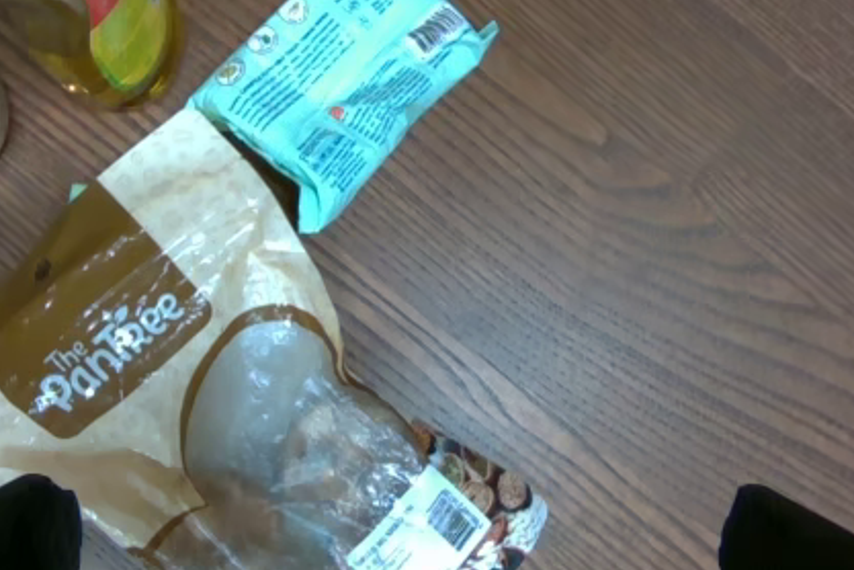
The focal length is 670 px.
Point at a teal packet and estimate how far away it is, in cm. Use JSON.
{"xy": [322, 91], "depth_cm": 27.1}
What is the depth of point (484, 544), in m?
0.264
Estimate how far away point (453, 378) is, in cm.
29.2
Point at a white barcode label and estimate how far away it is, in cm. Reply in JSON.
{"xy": [433, 527], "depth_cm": 25.5}
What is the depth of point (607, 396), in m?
0.301
